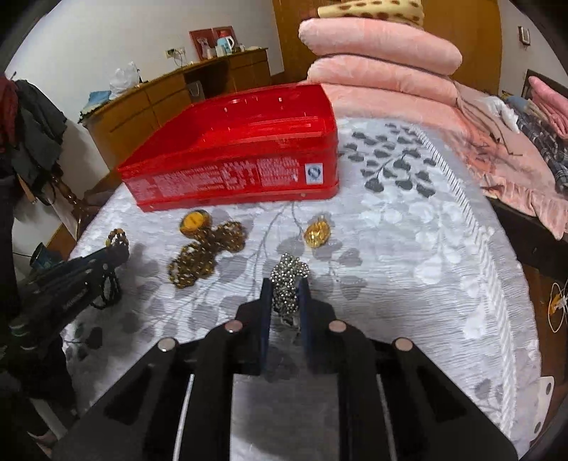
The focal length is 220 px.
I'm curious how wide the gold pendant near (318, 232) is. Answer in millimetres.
Approx. 25 mm.
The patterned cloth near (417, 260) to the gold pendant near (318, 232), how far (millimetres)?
Approx. 84 mm.
